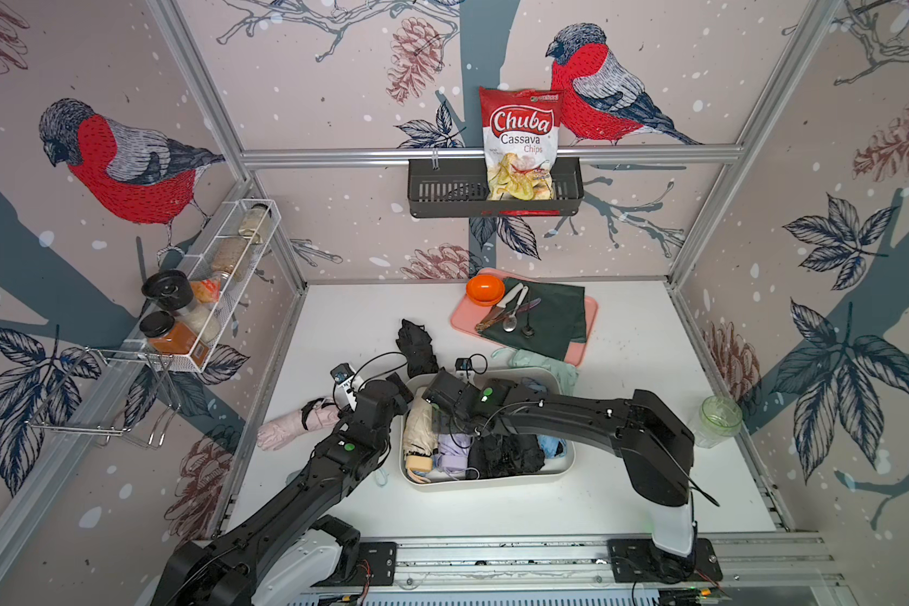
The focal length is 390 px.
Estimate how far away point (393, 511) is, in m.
0.83
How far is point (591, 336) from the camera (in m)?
1.09
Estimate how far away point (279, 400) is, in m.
0.97
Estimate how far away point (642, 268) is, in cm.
124.9
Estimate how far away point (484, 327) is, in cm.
110.7
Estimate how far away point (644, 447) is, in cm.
46.8
